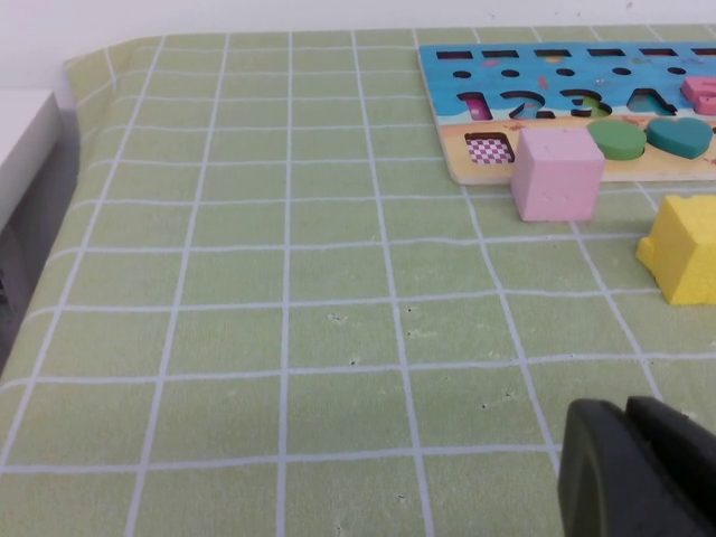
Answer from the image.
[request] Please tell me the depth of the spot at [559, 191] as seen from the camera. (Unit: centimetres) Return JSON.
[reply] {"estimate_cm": 35.2}
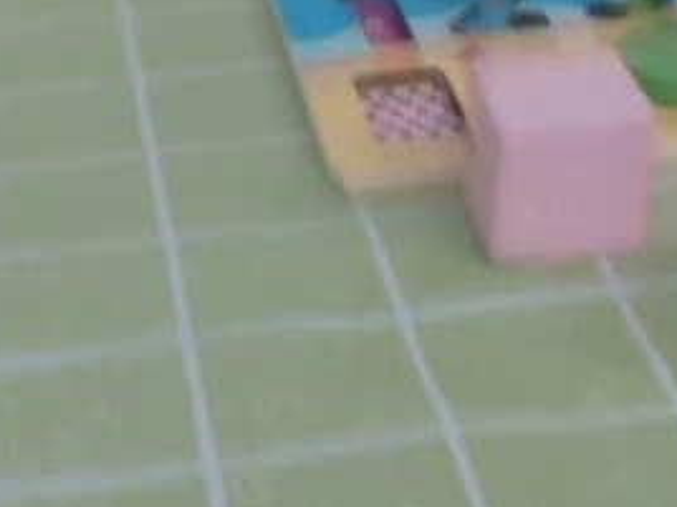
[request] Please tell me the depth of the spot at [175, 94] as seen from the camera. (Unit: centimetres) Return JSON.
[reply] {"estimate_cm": 44.7}
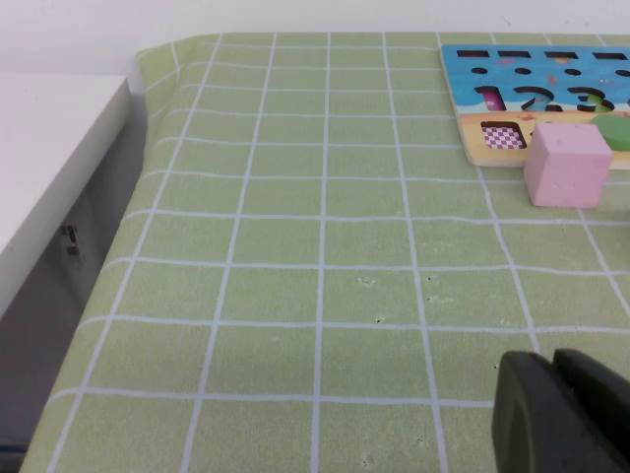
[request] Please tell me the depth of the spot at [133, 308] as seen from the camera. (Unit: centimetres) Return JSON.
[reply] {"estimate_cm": 29.3}
